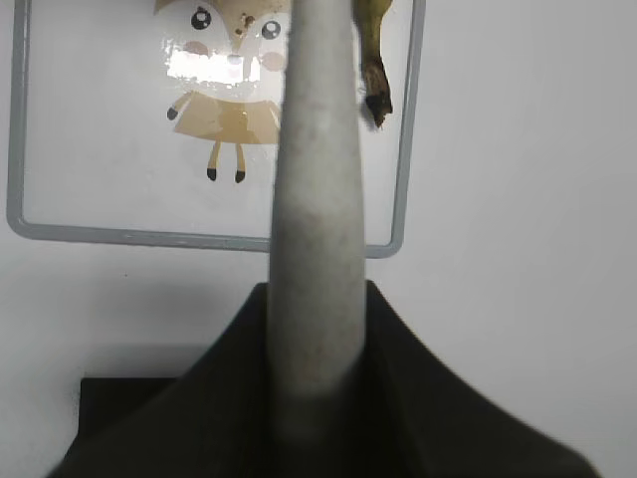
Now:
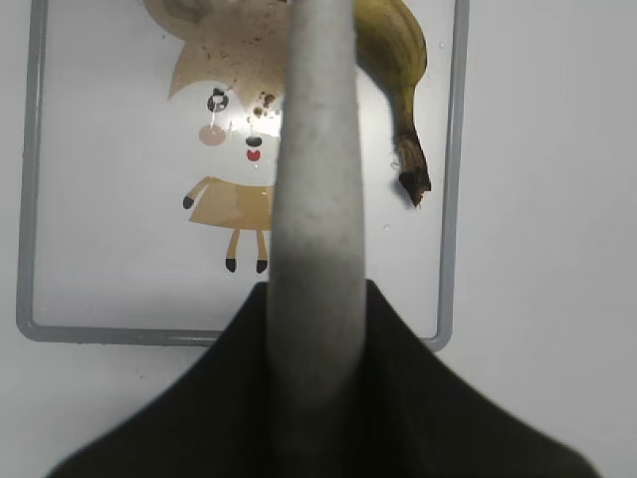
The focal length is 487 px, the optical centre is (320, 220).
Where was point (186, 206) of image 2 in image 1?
[170, 117]
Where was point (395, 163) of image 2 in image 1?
[362, 88]
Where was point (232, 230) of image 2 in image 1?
[213, 142]
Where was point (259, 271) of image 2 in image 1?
[237, 181]
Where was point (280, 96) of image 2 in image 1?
[259, 18]
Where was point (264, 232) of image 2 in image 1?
[242, 145]
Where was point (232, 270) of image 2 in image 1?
[213, 179]
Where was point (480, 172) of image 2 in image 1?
[434, 100]
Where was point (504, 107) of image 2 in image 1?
[457, 42]
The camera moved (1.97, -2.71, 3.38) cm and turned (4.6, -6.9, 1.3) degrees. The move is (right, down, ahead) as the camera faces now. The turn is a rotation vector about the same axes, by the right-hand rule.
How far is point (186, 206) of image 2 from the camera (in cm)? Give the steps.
Same point in image 1: (170, 117)
Lens distortion: small
With the camera's turn undone = (170, 117) rotated by (-4.6, 6.9, -1.3) degrees = (232, 162)
Parallax in x = 232 - 186 = 46 px
Pixels from centre = 232 - 320 = -88 px
Depth = (focal length * move right - pixels from centre * move ahead) / parallax = (487 * 1.97 - (-88) * 3.38) / 46 = (959.39 - (-297.44)) / 46 = 1256.83 / 46 = 27.3 cm
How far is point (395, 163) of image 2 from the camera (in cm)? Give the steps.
Same point in image 1: (362, 88)
Lens distortion: small
With the camera's turn undone = (362, 88) rotated by (-4.6, 6.9, -1.3) degrees = (418, 126)
Parallax in y = 126 - 163 = -37 px
Pixels from centre = 126 - 220 = -94 px
Depth = (focal length * move down - pixels from centre * move ahead) / parallax = (487 * (-2.71) - (-94) * 3.38) / (-37) = (-1319.77 - (-317.72)) / (-37) = -1002.05 / (-37) = 27.1 cm
